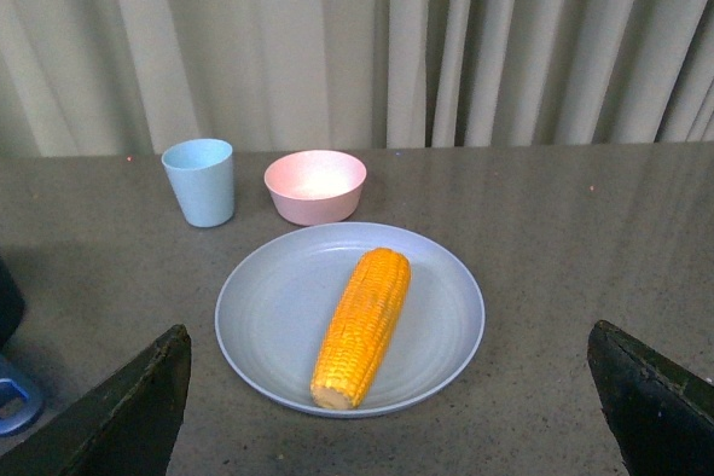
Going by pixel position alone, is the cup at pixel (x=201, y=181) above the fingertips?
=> Yep.
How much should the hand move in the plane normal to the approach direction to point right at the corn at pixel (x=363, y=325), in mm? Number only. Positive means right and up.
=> [2, -170]
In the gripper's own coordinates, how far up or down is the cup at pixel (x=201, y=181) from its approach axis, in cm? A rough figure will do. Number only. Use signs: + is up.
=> -14
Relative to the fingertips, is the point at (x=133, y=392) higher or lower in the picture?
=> Lower.
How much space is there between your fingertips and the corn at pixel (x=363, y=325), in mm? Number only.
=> 258
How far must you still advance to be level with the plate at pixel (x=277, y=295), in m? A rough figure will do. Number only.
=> 0.27
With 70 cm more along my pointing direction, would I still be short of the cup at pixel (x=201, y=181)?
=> Nope.
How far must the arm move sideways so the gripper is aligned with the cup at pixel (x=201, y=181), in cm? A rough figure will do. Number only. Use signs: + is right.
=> -16
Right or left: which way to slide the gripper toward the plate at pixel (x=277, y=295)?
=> left
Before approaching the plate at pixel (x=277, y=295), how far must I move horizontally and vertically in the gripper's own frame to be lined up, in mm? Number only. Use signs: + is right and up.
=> [-74, -204]
